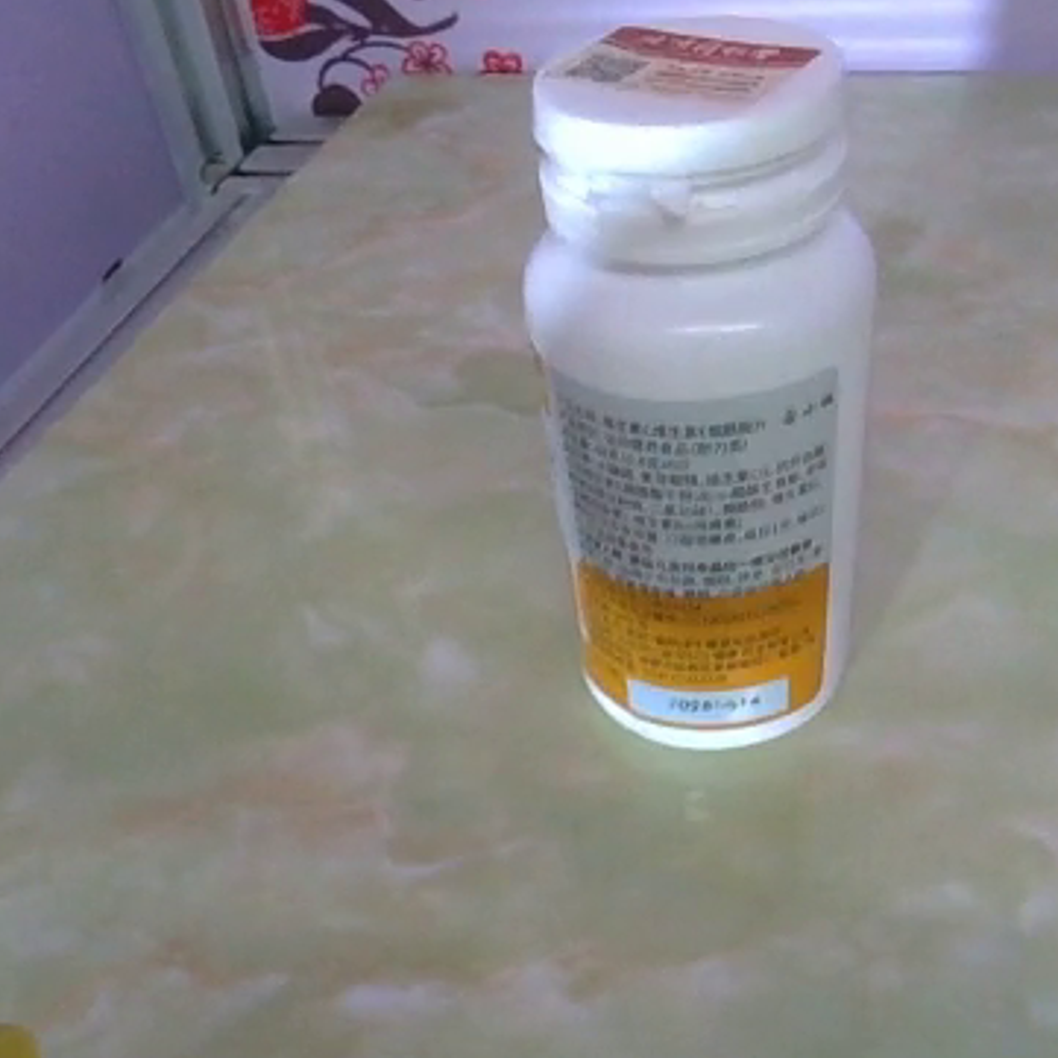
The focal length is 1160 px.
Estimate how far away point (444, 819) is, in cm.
19.8
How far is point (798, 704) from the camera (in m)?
0.200
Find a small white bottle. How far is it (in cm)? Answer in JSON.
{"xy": [704, 274], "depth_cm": 14.3}
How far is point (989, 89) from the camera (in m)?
0.401
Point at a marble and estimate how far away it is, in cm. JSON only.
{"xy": [482, 1024], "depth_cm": 17.1}
